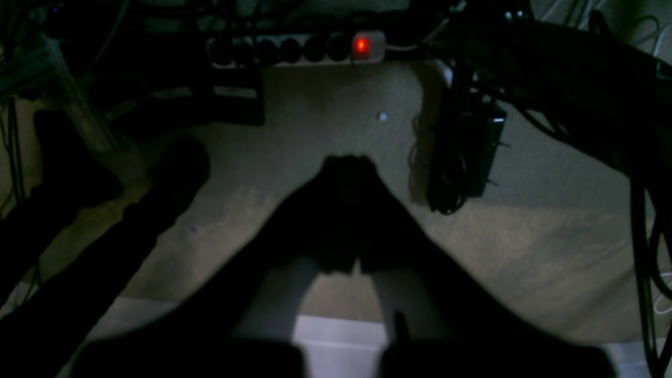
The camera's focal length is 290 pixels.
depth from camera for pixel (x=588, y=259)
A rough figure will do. 13 in
